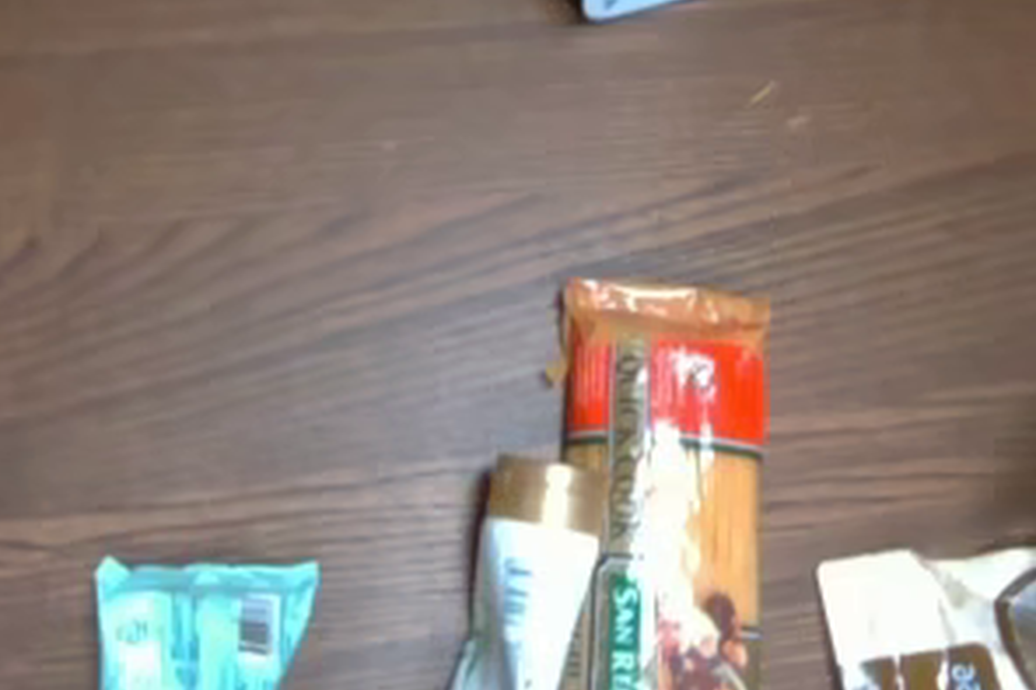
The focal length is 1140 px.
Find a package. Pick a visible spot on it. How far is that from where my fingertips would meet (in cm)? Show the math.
Where the fingertips would meet: at (539, 669), depth ≈ 9.5 cm
Package: at (666, 337), depth ≈ 50.6 cm
Forward = object depth - fingertip depth = 50.6 - 9.5 = 41.1 cm
Right of the fingertips ≈ 5.2 cm
Down from the fingertips ≈ -0.2 cm
Total distance = √(forward² + right² + down²) = √(41.1² + 5.2² + (-0.2)²) = 41.4 cm
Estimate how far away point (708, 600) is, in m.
0.469
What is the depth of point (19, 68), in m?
0.523
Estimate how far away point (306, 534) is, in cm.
48.1
